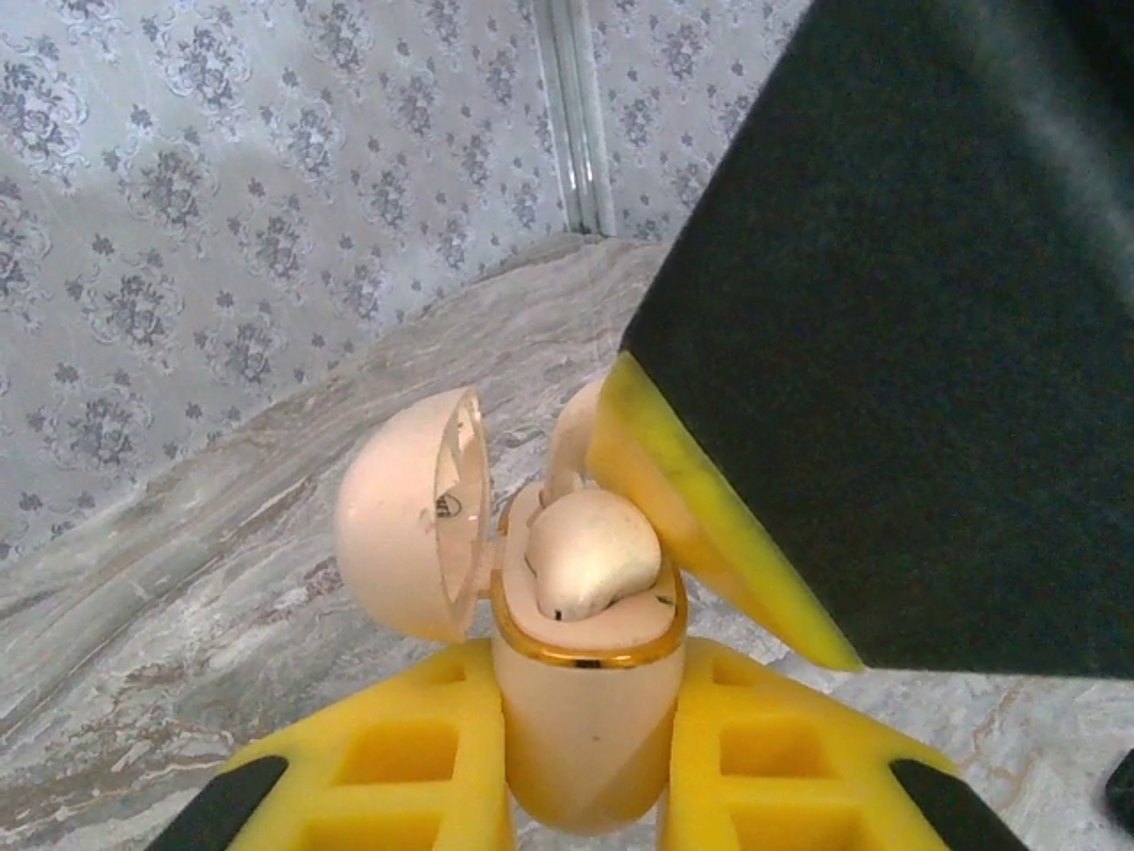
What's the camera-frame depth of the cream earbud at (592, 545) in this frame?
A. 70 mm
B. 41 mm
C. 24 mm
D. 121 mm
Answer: A
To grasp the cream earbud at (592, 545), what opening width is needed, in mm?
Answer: 13 mm
